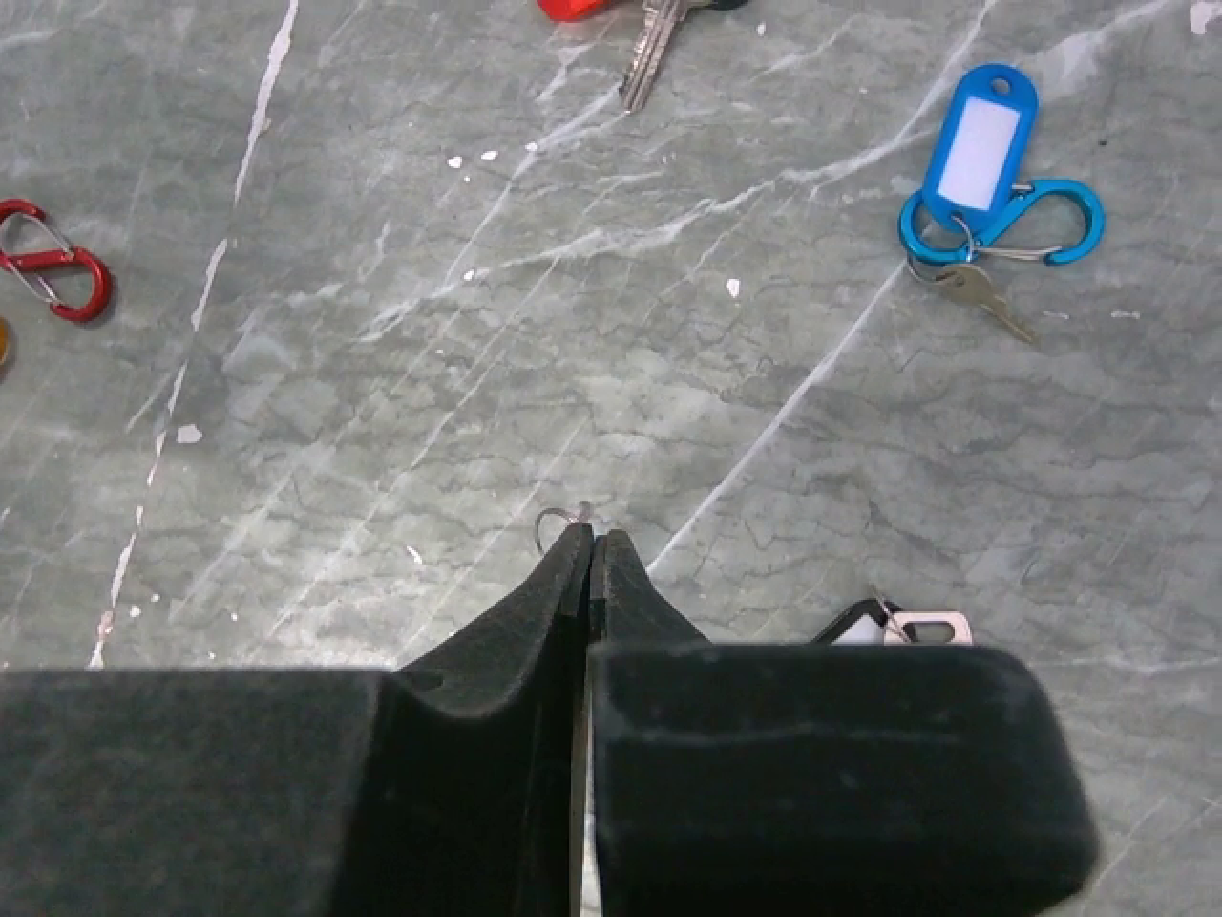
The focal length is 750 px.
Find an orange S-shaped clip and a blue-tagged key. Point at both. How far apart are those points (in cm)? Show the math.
Orange S-shaped clip: pixel (27, 266), depth: about 24.6 cm
Blue-tagged key: pixel (990, 119), depth: about 19.7 cm
Difference across the image: about 29.6 cm
Depth difference = 24.6 - 19.7 = 4.9 cm
Distance = sqrt(difference across the image^2 + depth difference^2) = sqrt(29.6^2 + 4.9^2) = 30.0 cm
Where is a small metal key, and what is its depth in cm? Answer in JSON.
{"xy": [965, 285], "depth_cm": 19.8}
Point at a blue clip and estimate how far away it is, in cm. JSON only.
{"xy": [1024, 195], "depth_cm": 19.7}
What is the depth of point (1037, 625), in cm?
19.9
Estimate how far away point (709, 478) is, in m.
0.213
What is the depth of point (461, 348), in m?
0.226
